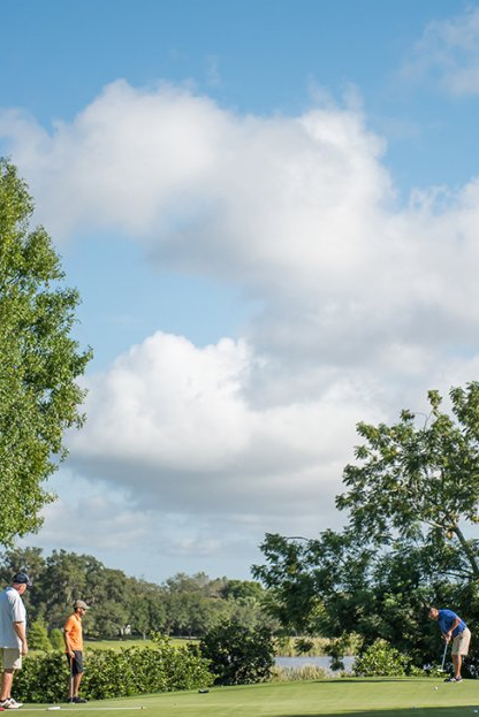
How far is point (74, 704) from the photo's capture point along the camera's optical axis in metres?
19.6

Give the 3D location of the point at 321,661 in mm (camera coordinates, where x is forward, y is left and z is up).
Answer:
(42144, -3029, -11135)

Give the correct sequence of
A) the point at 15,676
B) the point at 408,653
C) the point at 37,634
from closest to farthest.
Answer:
the point at 15,676 < the point at 408,653 < the point at 37,634

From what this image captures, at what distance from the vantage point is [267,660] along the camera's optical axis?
3301cm

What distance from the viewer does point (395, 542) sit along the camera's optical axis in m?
42.1

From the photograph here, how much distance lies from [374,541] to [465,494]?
3.78 m

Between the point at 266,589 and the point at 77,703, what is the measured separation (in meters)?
24.6

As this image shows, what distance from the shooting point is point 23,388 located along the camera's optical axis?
34.4m

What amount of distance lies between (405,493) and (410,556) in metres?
2.70

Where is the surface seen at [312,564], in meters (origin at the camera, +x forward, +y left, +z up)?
(42.82, -2.74, -7.71)

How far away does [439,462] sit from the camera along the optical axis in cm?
4247

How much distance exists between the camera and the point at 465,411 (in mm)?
43124

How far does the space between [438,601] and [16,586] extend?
25227mm

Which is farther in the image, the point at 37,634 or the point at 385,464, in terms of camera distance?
the point at 37,634

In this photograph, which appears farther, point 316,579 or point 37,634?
point 37,634

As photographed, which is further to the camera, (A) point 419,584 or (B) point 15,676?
(A) point 419,584

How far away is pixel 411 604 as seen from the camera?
132 ft

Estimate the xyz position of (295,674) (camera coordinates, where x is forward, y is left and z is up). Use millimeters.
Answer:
(36299, -1770, -10025)

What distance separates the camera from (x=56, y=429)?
36.8 m

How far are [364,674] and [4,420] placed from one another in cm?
1223

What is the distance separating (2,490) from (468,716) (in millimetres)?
17993

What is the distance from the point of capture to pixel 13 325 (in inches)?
1371

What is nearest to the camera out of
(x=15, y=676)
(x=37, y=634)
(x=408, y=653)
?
(x=15, y=676)
